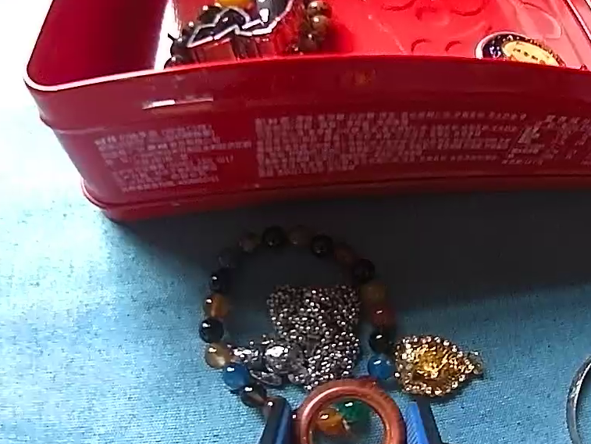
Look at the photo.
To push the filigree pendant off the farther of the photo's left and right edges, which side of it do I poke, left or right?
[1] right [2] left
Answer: [1]
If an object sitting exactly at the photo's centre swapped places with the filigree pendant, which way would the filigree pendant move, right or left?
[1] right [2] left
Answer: [2]
